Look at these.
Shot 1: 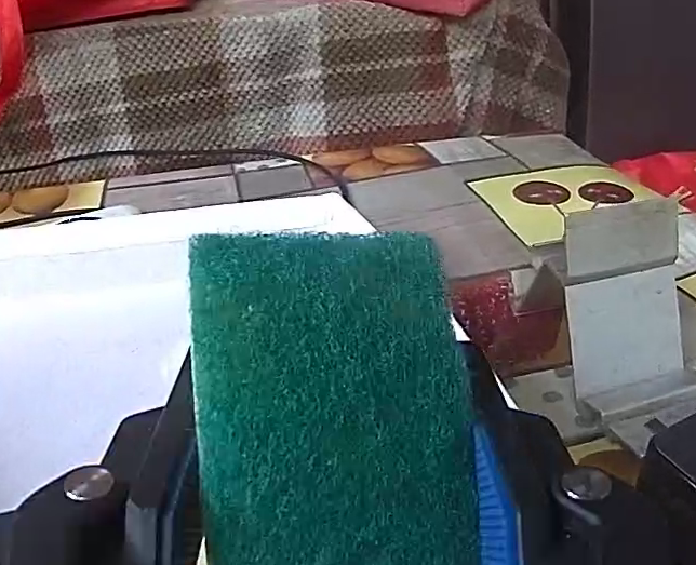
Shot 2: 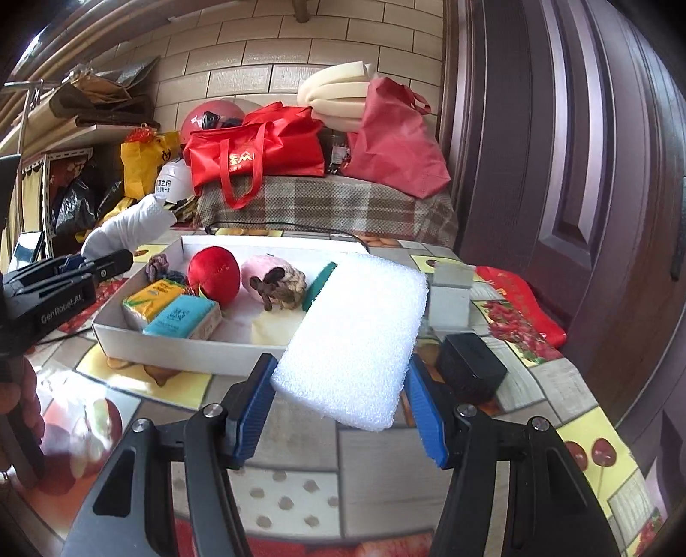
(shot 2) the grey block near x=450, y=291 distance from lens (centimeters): 30.0
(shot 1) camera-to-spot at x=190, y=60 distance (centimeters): 58.5
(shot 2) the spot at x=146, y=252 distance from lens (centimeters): 42.1
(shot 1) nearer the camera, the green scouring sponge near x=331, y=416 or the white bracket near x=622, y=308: green scouring sponge
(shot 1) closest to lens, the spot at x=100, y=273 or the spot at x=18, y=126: spot at x=100, y=273
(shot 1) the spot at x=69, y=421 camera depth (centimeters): 25.2
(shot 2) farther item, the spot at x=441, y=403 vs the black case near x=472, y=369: black case near x=472, y=369
